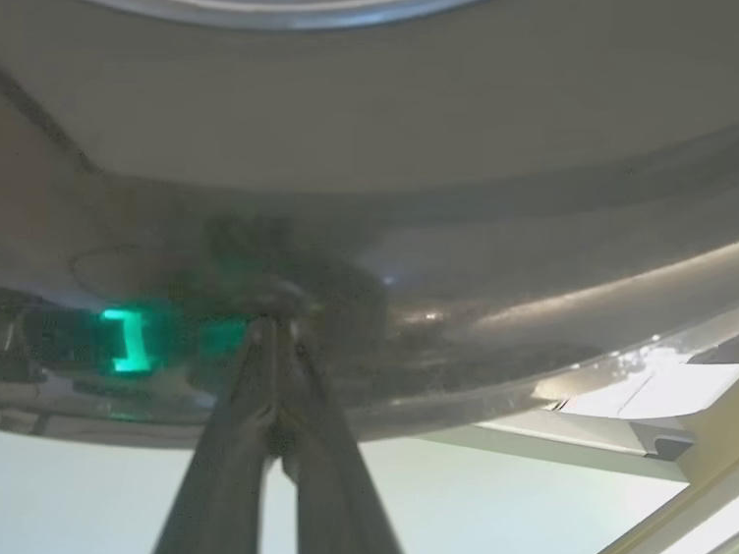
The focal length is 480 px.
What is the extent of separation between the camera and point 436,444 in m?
0.295

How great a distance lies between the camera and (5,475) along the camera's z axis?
0.953 feet

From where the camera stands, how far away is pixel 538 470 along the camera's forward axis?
12.94 inches

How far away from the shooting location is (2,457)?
0.916 feet
